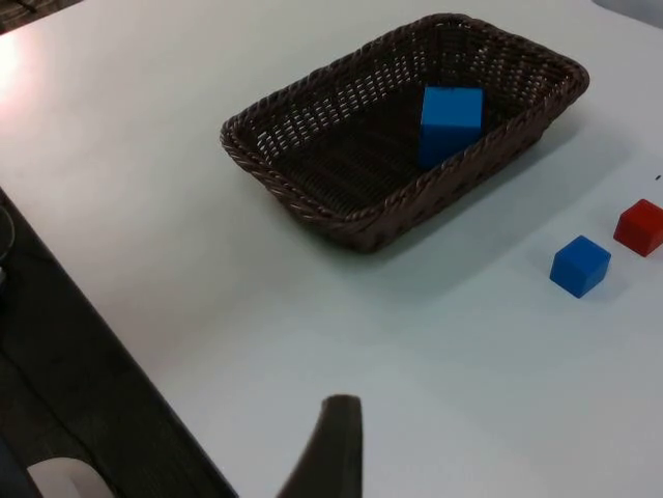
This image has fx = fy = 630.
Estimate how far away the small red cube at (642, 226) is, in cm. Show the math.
True size ≈ 3.8 cm
Opposite edges: (630, 248), (656, 204)
Apparent size = √((656 − 630)² + (248 − 204)²) = 51 px
Distance from the camera = focal length × true size / apparent size = 630 × 3.8 / 51 = 46.9 cm
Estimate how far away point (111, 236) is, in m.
0.565
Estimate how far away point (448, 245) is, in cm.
52.6
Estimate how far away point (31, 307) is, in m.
1.538
